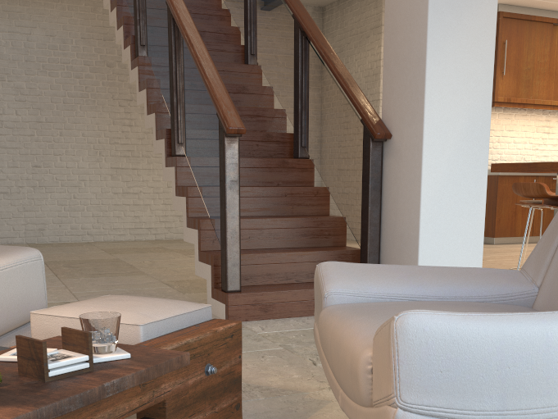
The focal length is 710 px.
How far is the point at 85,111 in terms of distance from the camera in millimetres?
8956

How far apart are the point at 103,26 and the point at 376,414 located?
8.32 m

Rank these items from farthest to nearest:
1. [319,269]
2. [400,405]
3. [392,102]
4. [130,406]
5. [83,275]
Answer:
[83,275] > [392,102] > [319,269] > [130,406] > [400,405]

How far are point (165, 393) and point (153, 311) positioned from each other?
0.28m

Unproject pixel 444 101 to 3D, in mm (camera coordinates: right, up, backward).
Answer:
(895, 574, -3981)

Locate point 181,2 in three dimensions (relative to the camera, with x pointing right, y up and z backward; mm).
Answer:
(-614, 1286, -4842)

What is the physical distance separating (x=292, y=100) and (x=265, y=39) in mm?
725

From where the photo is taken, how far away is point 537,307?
2.07m

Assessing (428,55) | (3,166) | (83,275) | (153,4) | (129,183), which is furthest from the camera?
(129,183)

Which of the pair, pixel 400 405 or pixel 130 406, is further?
pixel 130 406

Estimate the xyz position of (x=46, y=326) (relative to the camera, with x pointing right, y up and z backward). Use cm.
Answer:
(-66, -33, -203)

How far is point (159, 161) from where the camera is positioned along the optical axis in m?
9.32

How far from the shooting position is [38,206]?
28.8ft

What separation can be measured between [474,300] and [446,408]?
0.86 m

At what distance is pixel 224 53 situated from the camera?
6210 millimetres

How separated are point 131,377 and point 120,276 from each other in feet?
14.7

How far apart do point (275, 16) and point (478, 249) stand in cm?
254

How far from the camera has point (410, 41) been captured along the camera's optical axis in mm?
4064

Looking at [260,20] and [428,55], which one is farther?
[260,20]

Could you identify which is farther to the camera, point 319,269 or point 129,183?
point 129,183

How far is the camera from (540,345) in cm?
136

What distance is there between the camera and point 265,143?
17.4ft

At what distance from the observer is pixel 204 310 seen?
2.15 meters
